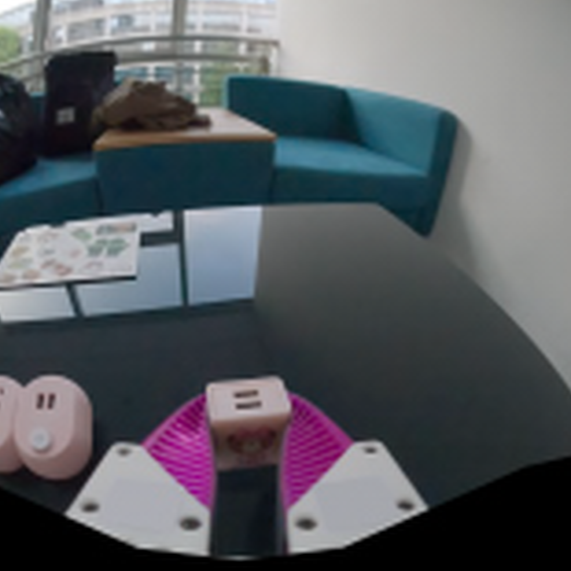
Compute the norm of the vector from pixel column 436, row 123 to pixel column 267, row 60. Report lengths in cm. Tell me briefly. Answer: roughly 210.6 centimeters
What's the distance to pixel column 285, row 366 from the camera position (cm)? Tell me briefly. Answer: I'd say 26.0 centimeters.
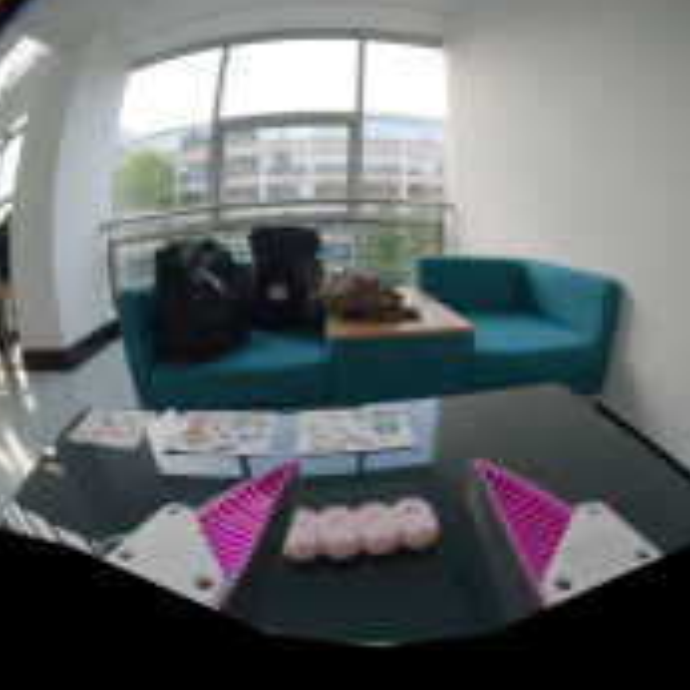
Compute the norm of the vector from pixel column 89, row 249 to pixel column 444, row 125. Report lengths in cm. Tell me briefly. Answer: roughly 352.5 centimeters
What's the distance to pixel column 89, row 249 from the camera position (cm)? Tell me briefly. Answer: I'd say 244.4 centimeters.
